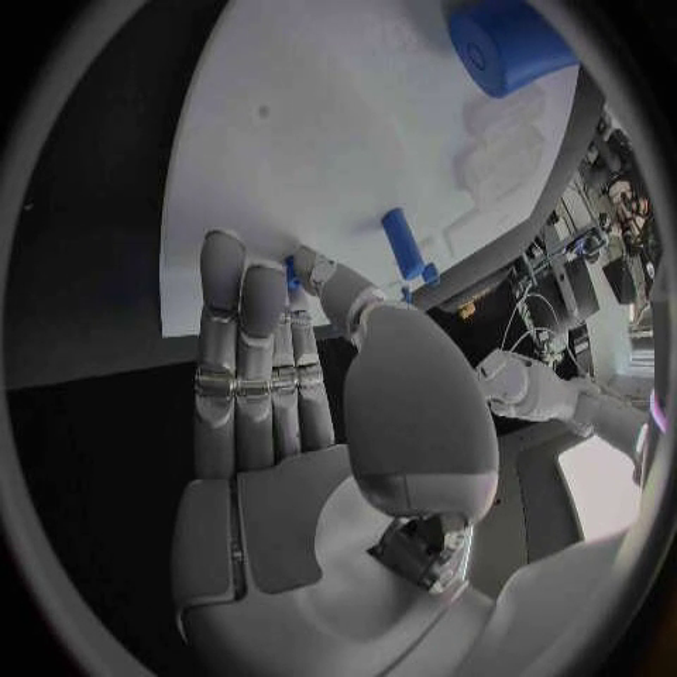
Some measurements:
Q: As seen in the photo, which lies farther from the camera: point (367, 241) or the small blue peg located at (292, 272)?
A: Point (367, 241) is further.
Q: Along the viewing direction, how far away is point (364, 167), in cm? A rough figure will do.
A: Depth: 9 cm.
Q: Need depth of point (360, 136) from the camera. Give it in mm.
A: 69 mm, roughly.
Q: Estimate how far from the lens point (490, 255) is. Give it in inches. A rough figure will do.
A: Maybe 13 in.
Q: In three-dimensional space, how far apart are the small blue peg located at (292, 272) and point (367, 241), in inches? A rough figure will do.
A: About 3 in.
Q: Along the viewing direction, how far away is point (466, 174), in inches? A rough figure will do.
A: Roughly 4 in.
